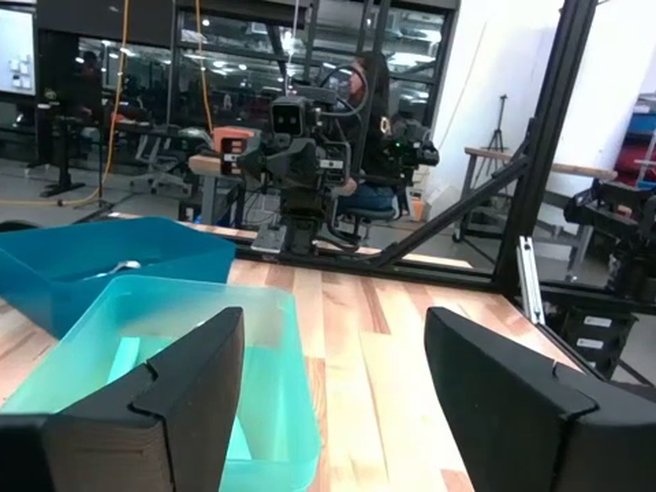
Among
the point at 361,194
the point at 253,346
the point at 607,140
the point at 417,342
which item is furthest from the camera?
the point at 607,140

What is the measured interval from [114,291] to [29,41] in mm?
4386

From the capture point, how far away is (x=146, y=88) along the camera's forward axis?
4.005 meters

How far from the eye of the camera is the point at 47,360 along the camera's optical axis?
281 mm

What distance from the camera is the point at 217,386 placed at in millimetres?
79

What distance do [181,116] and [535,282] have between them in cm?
408.1

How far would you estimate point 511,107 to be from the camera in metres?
4.561

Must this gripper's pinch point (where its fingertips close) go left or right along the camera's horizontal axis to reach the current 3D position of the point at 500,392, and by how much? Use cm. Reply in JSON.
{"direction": "right", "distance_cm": 2.7}

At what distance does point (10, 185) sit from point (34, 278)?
178.50 inches

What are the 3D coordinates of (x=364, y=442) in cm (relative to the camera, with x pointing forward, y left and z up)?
(36.5, -2.9, -16.2)

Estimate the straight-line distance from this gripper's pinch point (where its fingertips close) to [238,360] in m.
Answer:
0.026

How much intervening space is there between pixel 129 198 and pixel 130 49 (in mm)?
1352

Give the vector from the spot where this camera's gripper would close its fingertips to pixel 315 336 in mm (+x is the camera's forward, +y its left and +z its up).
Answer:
(414, 18, -87)

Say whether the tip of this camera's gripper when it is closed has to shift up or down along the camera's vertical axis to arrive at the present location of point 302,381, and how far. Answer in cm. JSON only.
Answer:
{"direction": "down", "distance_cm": 7.8}

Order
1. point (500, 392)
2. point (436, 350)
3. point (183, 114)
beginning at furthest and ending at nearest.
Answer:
point (183, 114), point (436, 350), point (500, 392)

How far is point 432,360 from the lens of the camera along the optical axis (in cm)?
10.2

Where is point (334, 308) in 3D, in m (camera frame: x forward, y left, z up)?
(0.611, -0.007, -0.085)

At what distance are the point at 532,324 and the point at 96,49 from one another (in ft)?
14.478

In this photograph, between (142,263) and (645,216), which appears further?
(645,216)

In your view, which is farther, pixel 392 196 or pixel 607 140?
pixel 607 140

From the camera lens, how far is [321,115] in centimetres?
65.0

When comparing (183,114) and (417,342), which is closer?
(417,342)

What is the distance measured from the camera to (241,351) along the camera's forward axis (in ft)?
0.323

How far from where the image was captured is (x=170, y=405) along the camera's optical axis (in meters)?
0.059

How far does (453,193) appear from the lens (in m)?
4.814

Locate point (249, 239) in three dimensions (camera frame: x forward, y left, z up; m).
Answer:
(0.818, 0.148, 0.011)

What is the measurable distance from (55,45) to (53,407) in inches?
179.80
